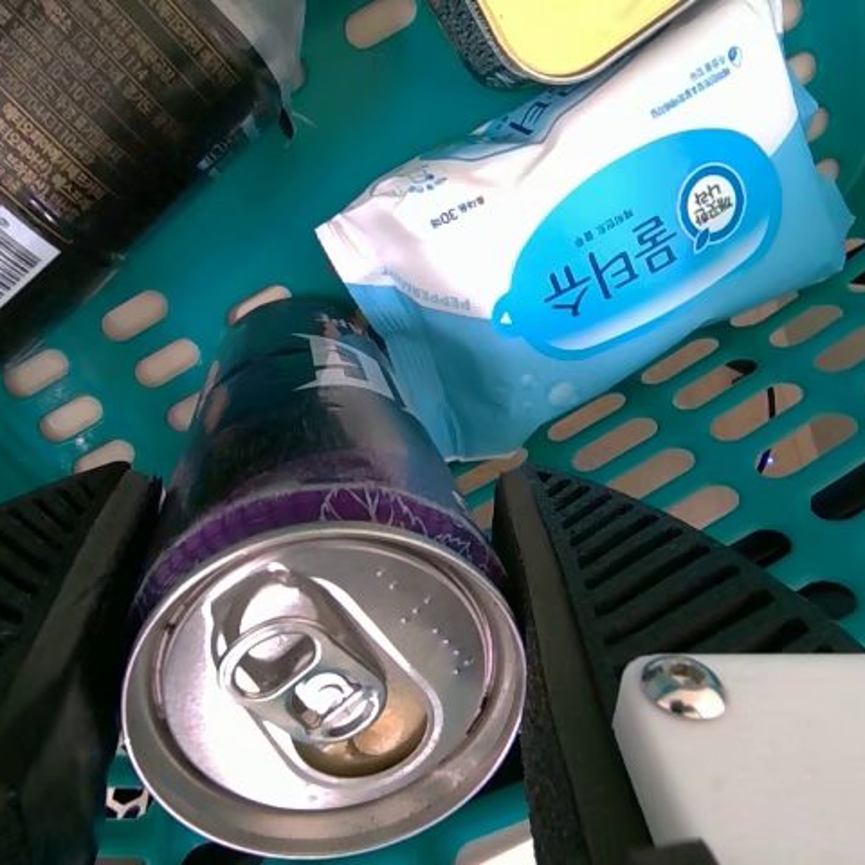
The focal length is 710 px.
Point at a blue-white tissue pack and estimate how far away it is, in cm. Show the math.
Position in the image: (532, 260)
Opposite edges: (532, 99), (669, 348)
Size in the image = √((669 - 532)² + (348 - 99)²) = 284 px
Physical size ≈ 7.8 cm
Depth = focal length × physical size / size in the image = 710 × 7.8 / 284 = 19.5 cm
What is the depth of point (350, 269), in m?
0.192
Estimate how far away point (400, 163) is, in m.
0.216
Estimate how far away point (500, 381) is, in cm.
19.2
